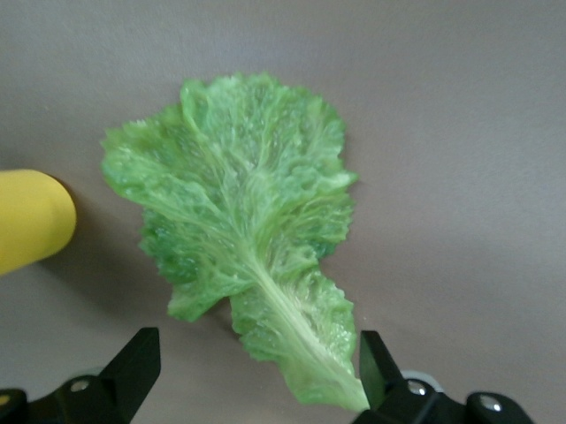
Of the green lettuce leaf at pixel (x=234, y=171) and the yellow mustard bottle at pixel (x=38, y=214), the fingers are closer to the green lettuce leaf.
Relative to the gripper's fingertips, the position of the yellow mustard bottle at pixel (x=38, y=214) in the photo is higher.
